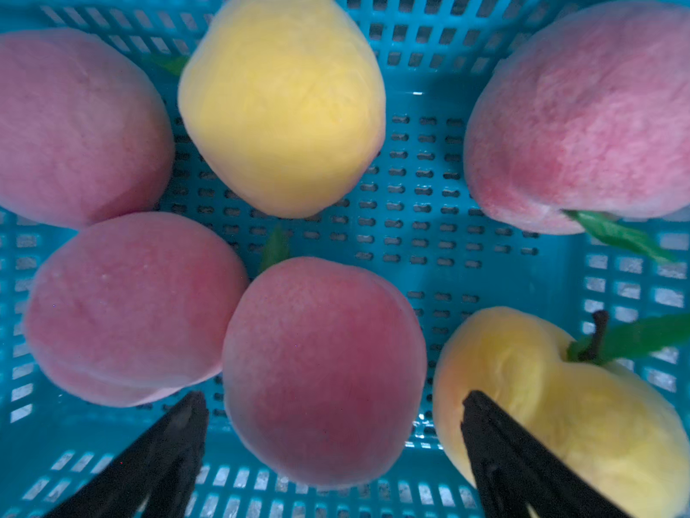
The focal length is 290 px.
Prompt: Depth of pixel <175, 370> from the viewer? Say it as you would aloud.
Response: Ten centimetres

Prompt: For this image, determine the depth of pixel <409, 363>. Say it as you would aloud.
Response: Ten centimetres

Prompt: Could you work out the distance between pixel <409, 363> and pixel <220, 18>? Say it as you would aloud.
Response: Eleven centimetres

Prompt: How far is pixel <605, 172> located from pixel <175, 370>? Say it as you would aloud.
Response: Fifteen centimetres

